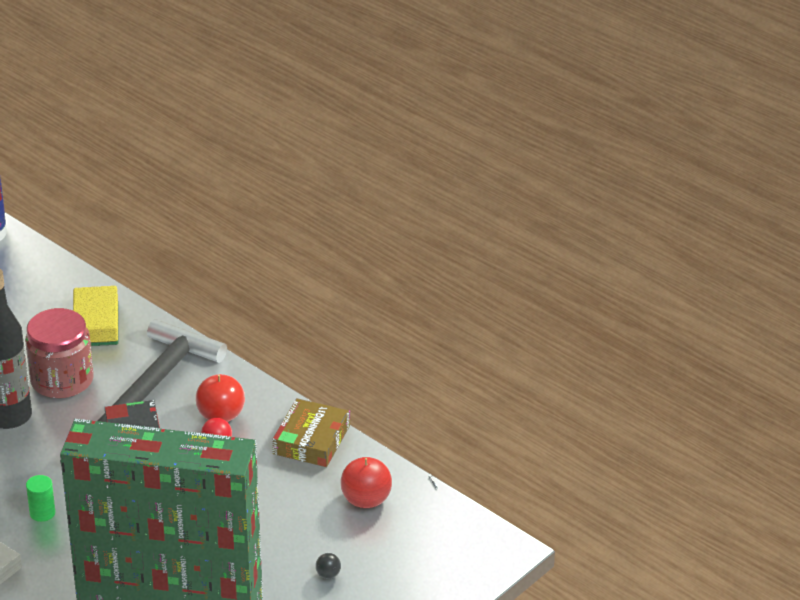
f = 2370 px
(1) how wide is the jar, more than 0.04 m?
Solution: Yes.
